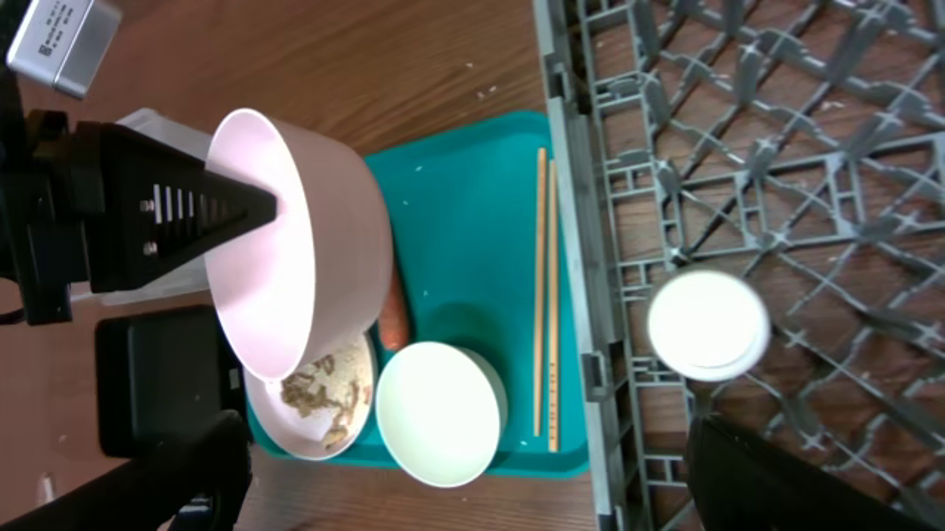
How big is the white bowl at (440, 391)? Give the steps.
Physical size ≈ 11.9 cm
Edge pixels: (416, 478), (460, 348)
Size in the image = √((460 - 416)² + (478 - 348)²) = 137 px
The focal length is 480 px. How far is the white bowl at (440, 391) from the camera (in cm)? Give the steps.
Distance from the camera = focal length · physical size / size in the image = 480 · 11.9 / 137 = 41.7 cm
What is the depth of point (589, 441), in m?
0.29
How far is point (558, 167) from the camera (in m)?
0.30
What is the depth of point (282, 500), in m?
0.54
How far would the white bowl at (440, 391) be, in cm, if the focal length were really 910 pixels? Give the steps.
Distance from the camera = focal length · physical size / size in the image = 910 · 11.9 / 137 = 79.0 cm
